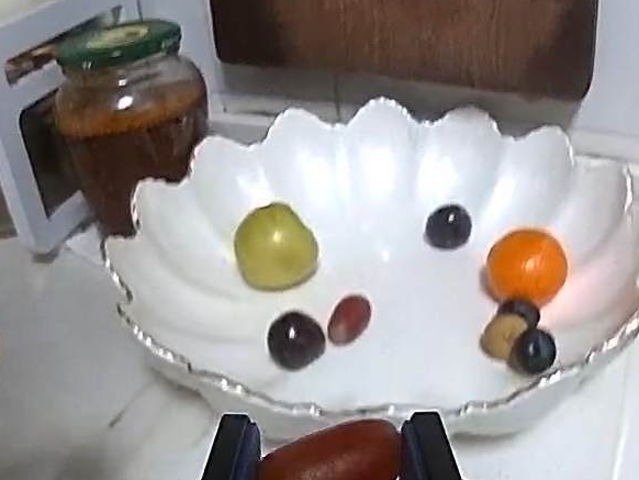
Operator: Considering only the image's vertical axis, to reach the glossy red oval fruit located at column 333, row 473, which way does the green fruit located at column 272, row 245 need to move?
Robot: down
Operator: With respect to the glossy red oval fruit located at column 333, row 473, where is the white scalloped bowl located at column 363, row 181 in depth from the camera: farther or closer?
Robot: farther
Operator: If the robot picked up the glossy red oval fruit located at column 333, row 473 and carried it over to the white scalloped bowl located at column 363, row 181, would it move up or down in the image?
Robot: up
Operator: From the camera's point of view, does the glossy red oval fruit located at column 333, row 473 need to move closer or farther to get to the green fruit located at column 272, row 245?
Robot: farther
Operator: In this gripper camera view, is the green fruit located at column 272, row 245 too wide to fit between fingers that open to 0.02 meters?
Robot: yes
